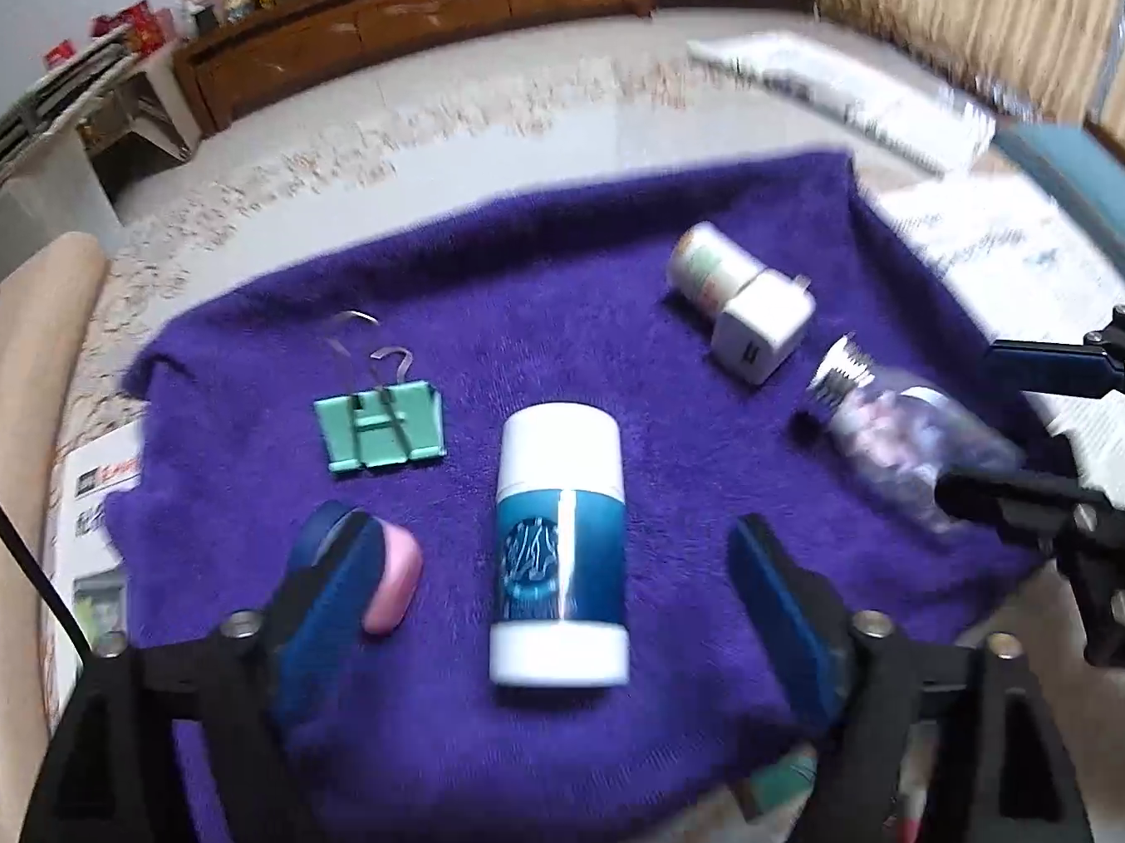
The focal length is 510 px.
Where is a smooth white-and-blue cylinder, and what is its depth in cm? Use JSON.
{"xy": [561, 547], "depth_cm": 11.9}
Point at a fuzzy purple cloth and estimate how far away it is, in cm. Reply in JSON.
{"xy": [482, 306], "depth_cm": 21.1}
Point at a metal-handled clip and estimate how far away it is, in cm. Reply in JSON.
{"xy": [382, 427], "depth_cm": 16.6}
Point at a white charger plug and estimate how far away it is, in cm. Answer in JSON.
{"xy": [760, 327], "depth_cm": 16.4}
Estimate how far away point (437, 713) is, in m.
0.125
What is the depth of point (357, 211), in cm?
27.3
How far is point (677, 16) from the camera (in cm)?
173.6
